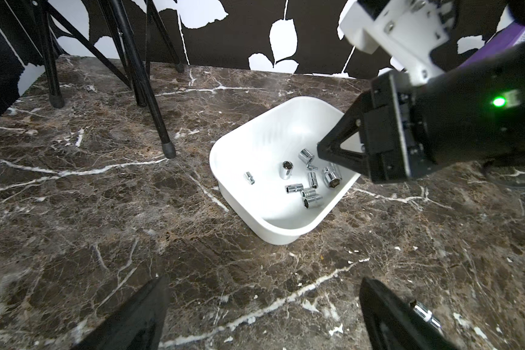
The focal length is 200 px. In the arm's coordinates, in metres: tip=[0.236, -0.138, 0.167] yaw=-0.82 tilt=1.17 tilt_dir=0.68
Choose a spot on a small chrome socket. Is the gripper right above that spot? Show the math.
Small chrome socket: pixel (286, 166)
Spot straight below the gripper: (243, 325)
Gap right in the image: about 0.055 m
Gap up in the image: about 0.196 m
Image right, in the arm's axes = (cos(yaw), sin(yaw)) = (cos(-0.82), sin(-0.82)) = (0.682, -0.731)
Image up, in the arm's axes = (-sin(yaw), cos(yaw)) = (0.731, 0.682)
Move = gap right * image right + gap up * image up = 0.055 * (0.682, -0.731) + 0.196 * (0.731, 0.682) = (0.181, 0.093) m
Target = tip + move = (0.236, -0.138) + (0.181, 0.093) = (0.417, -0.045) m
Distance to move = sqrt(0.181^2 + 0.093^2) = 0.203 m
Lined up (within 0.02 m)? 0.203 >= 0.02, so no
